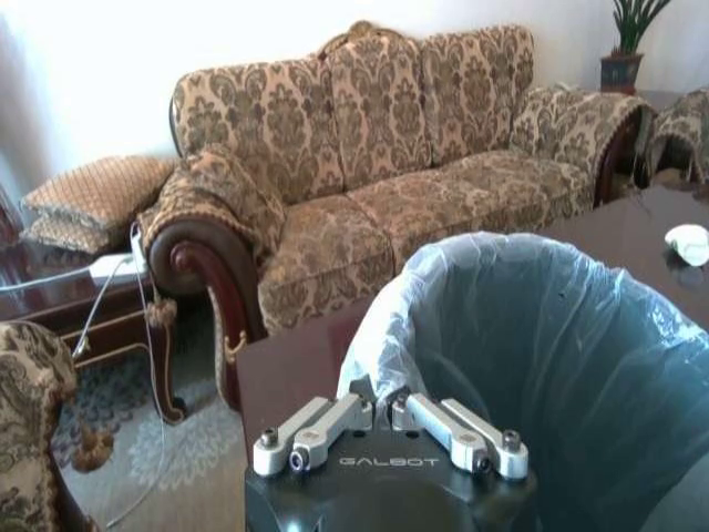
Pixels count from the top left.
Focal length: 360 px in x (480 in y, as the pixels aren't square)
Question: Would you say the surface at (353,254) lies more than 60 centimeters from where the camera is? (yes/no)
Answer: Yes.

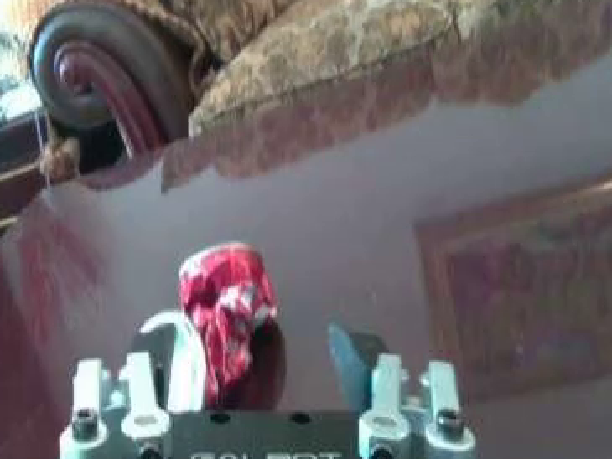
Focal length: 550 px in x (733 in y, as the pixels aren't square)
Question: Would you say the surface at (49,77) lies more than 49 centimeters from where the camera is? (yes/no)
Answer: Yes.

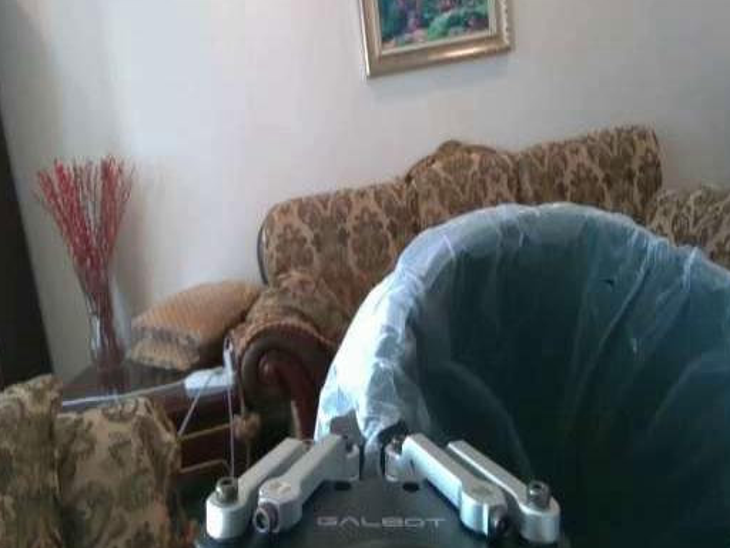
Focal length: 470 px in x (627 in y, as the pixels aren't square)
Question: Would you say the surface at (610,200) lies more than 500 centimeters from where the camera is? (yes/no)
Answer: No.

